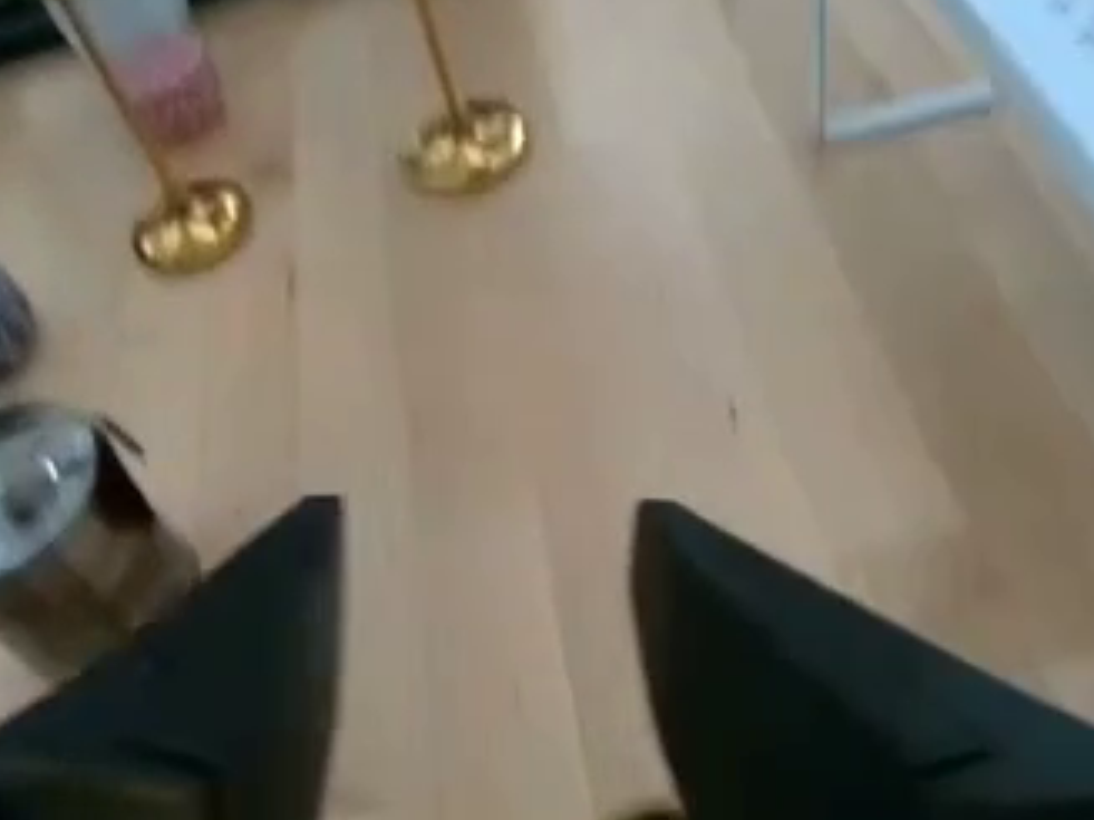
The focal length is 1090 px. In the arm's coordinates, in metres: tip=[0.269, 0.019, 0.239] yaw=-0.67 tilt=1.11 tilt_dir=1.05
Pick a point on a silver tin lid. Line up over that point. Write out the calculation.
Silver tin lid: at (5, 486)
Spot straight below the gripper: below the picture
Offset right in the picture ≈ -0.197 m
Offset up in the picture ≈ 0.152 m
Picture right, in the arm's axes = (cos(yaw), sin(yaw)) = (cos(-0.67), sin(-0.67)) = (0.784, -0.621)
Picture up, in the arm's axes = (-sin(yaw), cos(yaw)) = (0.621, 0.784)
Move = offset right · picture right + offset up · picture up = -0.197 · (0.784, -0.621) + 0.152 · (0.621, 0.784) = (-0.060, 0.242) m
New position = tip + move = (0.269, 0.019) + (-0.060, 0.242) = (0.209, 0.261) m
Distance to move = √((-0.060)² + 0.242²) = 0.249 m
Lined up before the move (within 0.02 m)? 0.249 ≥ 0.02, so no
